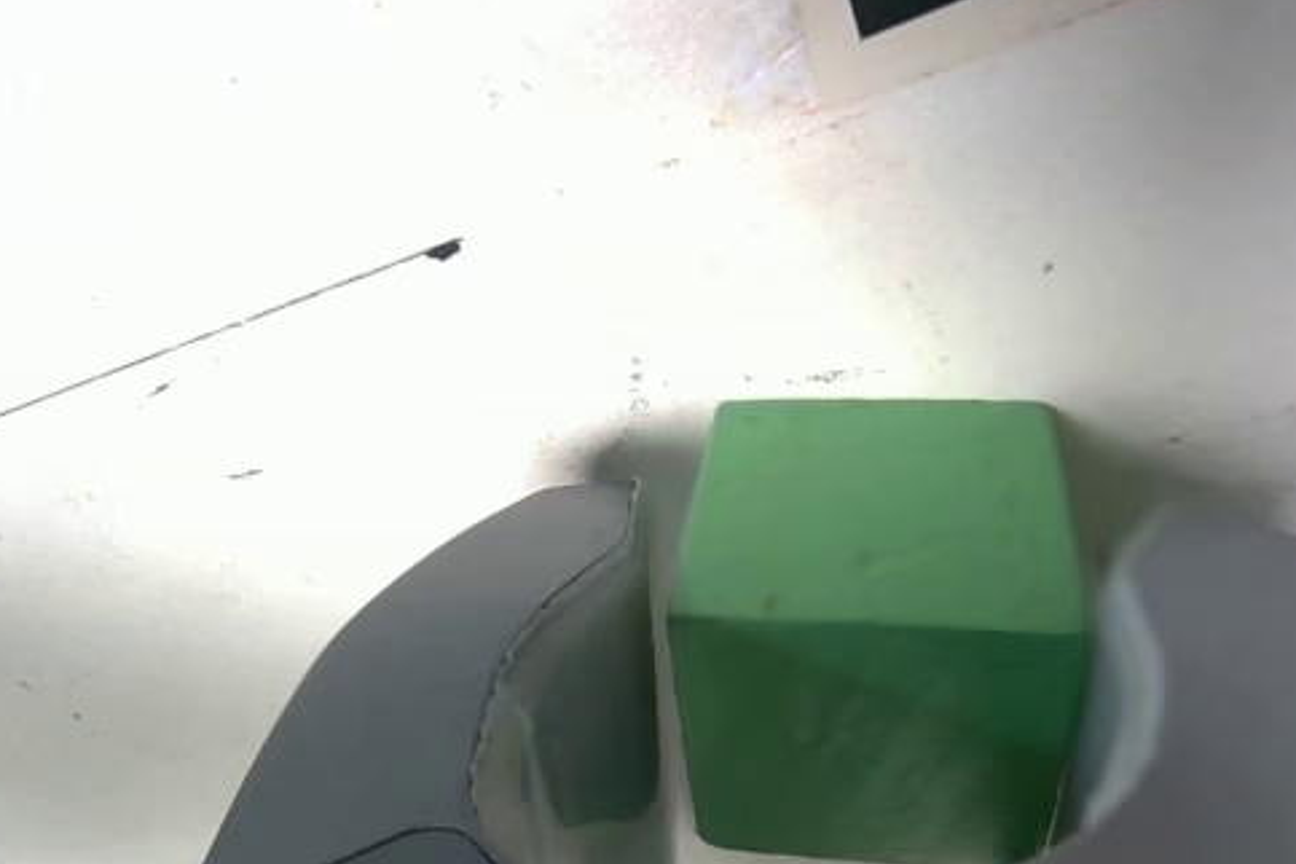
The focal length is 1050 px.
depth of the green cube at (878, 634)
0.097 m
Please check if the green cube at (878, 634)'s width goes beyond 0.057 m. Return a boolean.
False
